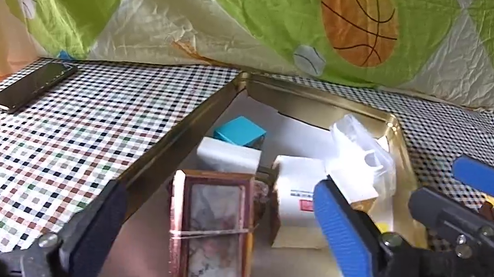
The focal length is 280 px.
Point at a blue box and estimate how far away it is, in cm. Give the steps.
Pixel: (241, 132)
Endpoints: (221, 125), (264, 138)
Size in the image = √((264 - 221)² + (138 - 125)²) = 45 px
True size ≈ 3.9 cm
Depth = focal length · true size / size in the image = 280 · 3.9 / 45 = 24.3 cm
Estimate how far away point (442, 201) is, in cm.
9.0
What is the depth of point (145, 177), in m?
0.19
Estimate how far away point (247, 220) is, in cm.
13.8
